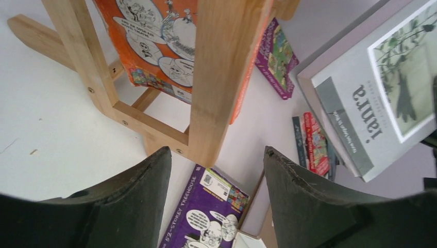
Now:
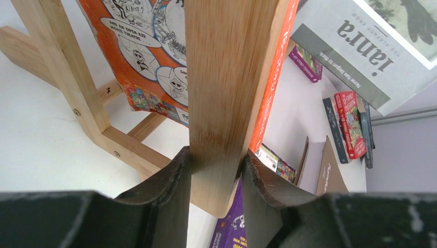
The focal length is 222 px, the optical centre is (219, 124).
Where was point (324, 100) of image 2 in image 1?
[294, 118]
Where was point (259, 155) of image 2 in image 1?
[210, 184]
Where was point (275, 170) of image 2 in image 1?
[226, 197]
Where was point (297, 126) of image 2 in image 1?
[260, 145]
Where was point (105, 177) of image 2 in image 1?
hidden
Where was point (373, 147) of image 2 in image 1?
[338, 163]
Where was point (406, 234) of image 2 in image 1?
on the gripper
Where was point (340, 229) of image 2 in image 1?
on the gripper
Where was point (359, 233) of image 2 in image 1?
on the gripper
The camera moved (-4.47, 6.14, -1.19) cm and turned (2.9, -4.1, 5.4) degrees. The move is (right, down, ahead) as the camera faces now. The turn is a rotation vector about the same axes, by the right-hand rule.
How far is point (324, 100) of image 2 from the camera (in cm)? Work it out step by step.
Same point in image 1: (294, 118)
Lens distortion: small
Without the rotation = (294, 118) rotated by (-2.9, 4.1, -5.4) degrees = (312, 121)
Shift in y = 121 − 100 = 21 px
Pixels from centre = 121 − 124 = -3 px
Depth = (focal length × move down − pixels from centre × move ahead) / shift = (222 × 6.14 − (-3) × (-1.19)) / 21 = (1363.08 − 3.57) / 21 = 1359.51 / 21 = 64.7 cm
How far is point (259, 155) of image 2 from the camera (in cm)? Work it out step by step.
Same point in image 1: (210, 184)
Lens distortion: small
Without the rotation = (210, 184) rotated by (-2.9, 4.1, -5.4) degrees = (232, 196)
Shift in y = 196 − 155 = 41 px
Pixels from centre = 196 − 124 = 72 px
Depth = (focal length × move down − pixels from centre × move ahead) / shift = (222 × 6.14 − 72 × (-1.19)) / 41 = (1363.08 − (-85.68)) / 41 = 1448.76 / 41 = 35.3 cm
